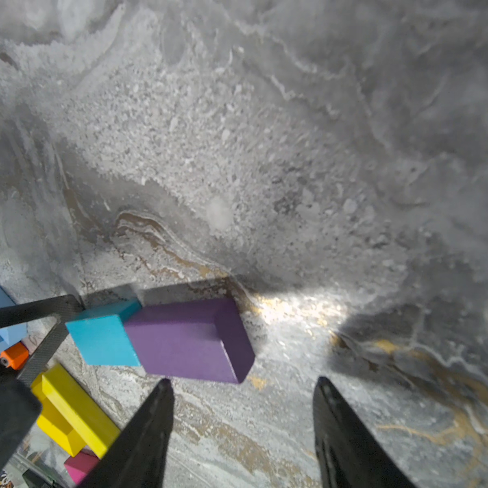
### How far into the scene is the small purple block at column 188, row 339, counting from the camera? In cm, please.
11.4 cm

### How far into the scene is the flat-lying teal block at column 96, row 329, counting from the camera? In cm, please.
15.2 cm

### How far into the scene is the long yellow block at column 80, row 410, counting from the camera? In cm, please.
22.3 cm

### What direction, left or right, puts the gripper in line with the flat-lying teal block at column 96, row 329?
left

### For alignment with the long yellow block at column 80, row 410, is a rightward move of the end effector required?
no

